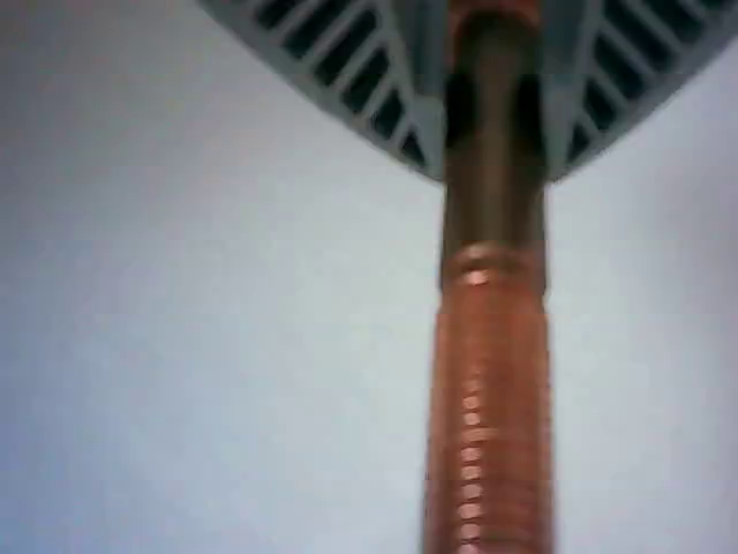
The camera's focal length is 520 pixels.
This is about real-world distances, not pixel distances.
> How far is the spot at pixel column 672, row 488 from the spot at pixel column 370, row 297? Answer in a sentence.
Taking depth into account, the spot at pixel column 672, row 488 and the spot at pixel column 370, row 297 are 0.185 meters apart.
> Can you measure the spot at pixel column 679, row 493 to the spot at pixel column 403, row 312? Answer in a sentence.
The distance from the spot at pixel column 679, row 493 to the spot at pixel column 403, row 312 is 0.176 meters.
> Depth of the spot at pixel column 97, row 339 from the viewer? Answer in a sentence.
In camera coordinates, the spot at pixel column 97, row 339 has a depth of 0.203 meters.
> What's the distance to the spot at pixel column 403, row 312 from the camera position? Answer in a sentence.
Measured from the camera, the spot at pixel column 403, row 312 is 0.208 meters away.
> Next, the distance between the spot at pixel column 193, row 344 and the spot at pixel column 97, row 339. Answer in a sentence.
distance from the spot at pixel column 193, row 344 to the spot at pixel column 97, row 339 is roughly 0.036 meters
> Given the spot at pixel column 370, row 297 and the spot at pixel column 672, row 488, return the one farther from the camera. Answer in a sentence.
In terms of distance to the camera, between the spot at pixel column 370, row 297 and the spot at pixel column 672, row 488 the larger belongs to the spot at pixel column 672, row 488.
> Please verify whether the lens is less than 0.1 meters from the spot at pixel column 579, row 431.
No
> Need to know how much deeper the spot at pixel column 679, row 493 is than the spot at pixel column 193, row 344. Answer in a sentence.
The front-to-back separation from the spot at pixel column 193, row 344 back to the spot at pixel column 679, row 493 is 0.051 meters.
